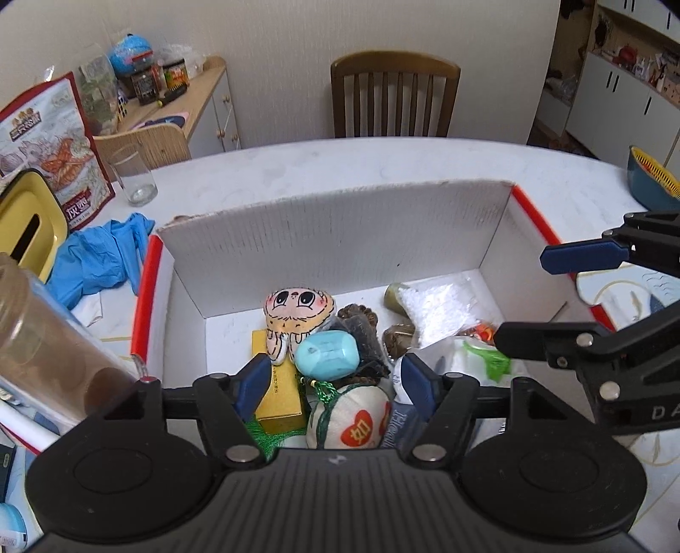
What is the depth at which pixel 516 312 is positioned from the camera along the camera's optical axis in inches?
9.80

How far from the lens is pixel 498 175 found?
1.370ft

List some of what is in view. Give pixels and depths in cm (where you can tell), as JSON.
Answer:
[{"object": "yellow tissue box", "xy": [25, 221]}, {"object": "blue cloth", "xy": [98, 259], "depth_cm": 28.1}, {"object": "snack bag", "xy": [51, 136]}, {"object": "wooden chair", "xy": [395, 65], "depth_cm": 85.3}, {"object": "brown glass jar", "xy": [38, 340]}, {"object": "drinking glass", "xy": [134, 174]}]

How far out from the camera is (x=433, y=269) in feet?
0.941

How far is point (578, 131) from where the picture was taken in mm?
1799

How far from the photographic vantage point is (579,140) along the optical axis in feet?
5.992

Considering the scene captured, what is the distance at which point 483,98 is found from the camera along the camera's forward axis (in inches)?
40.60

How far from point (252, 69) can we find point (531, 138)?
245.4 cm

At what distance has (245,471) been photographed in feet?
0.173

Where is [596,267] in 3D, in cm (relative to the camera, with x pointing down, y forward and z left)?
(-0.8, 13.1, -14.3)

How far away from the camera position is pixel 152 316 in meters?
0.161

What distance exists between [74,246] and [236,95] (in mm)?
869

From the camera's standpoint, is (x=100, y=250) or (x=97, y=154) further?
(x=97, y=154)

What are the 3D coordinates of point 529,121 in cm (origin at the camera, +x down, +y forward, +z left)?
(-74.3, 112.4, -89.2)

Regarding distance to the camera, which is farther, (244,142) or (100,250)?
(244,142)

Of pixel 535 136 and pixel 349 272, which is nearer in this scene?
pixel 349 272

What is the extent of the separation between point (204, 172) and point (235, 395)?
16.42 inches

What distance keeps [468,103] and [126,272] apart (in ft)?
4.224
